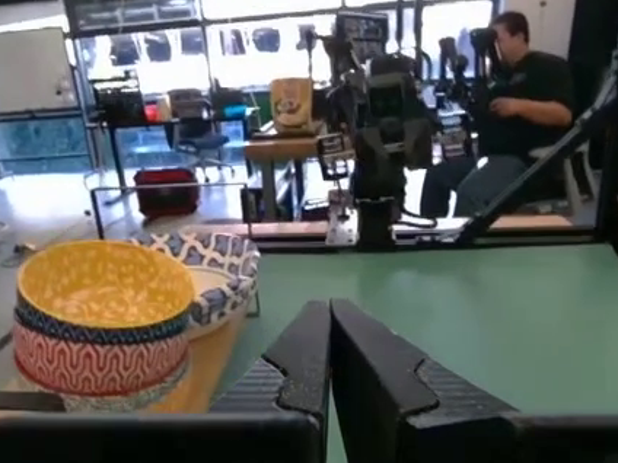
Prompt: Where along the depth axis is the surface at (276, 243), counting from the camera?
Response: Somewhere near 854 mm.

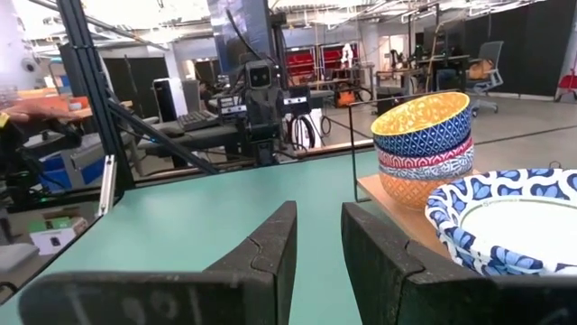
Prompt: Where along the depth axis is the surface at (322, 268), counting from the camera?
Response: Somewhere near 375 mm.

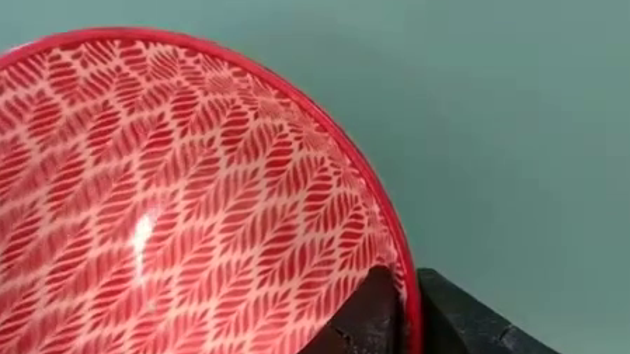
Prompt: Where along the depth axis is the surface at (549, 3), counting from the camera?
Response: Somewhere near 121 mm.

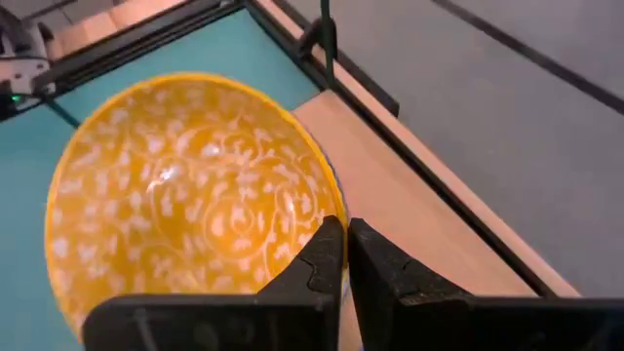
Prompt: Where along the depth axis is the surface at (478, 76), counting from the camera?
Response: Somewhere near 1448 mm.

